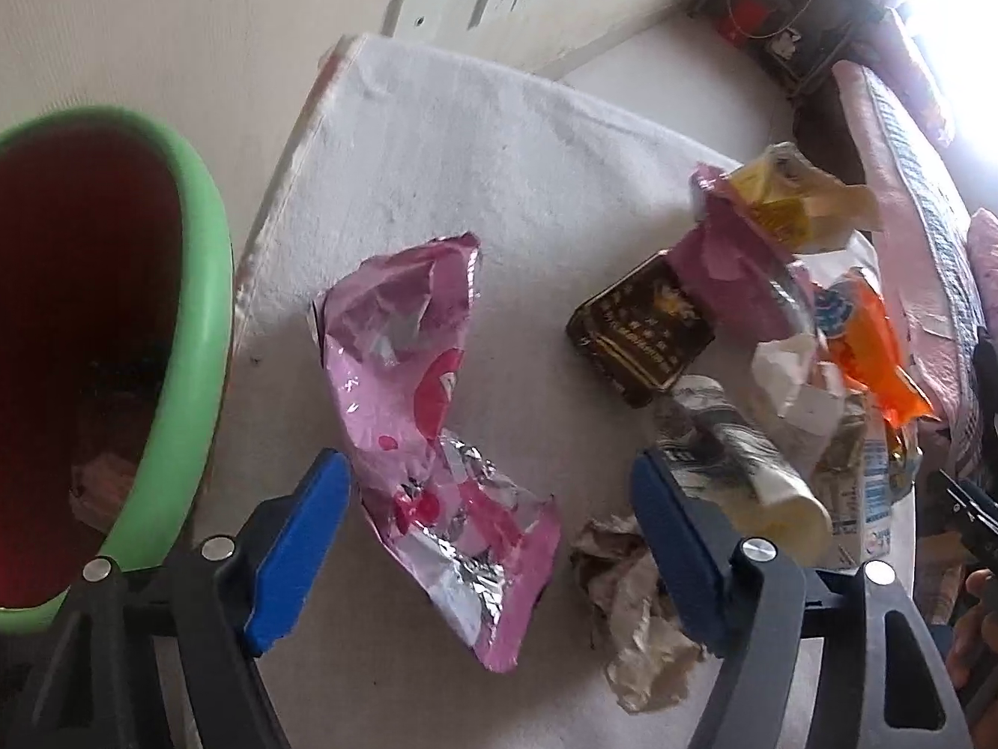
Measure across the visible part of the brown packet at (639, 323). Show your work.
Physical size ~ 5.0 cm
Endpoints: (613, 285), (677, 378)
Apparent size = sqrt((677 - 613)**2 + (378 - 285)**2) = 113 px
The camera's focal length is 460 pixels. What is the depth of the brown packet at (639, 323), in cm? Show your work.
Depth = focal length * physical size / apparent size = 460 * 5.0 / 113 = 20.4 cm
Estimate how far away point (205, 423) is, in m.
0.122
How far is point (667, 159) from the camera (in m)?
0.285
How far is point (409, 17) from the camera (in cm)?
41.1
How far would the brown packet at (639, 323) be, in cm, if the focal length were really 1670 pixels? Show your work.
Depth = focal length * physical size / apparent size = 1670 * 5.0 / 113 = 73.9 cm
